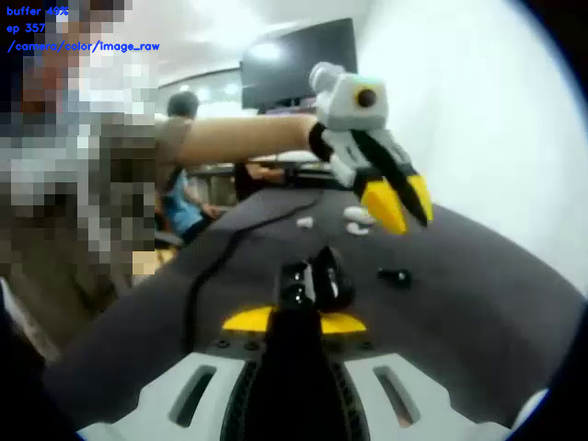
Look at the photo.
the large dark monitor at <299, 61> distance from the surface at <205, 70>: 295.6 centimetres
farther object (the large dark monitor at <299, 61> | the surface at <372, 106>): the large dark monitor at <299, 61>
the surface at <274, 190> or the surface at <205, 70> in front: the surface at <274, 190>
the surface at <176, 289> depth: 13.5 centimetres
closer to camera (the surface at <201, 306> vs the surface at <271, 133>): the surface at <201, 306>
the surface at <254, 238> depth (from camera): 25.1 centimetres
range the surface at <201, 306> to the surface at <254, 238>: 13.5 centimetres
